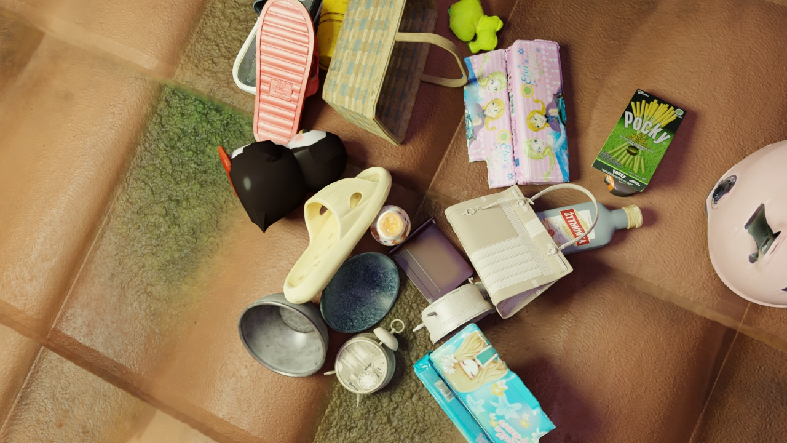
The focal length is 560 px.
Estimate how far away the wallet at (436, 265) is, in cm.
89.6
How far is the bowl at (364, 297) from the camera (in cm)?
87.6
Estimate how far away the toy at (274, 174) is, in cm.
88.3
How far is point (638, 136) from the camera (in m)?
0.839
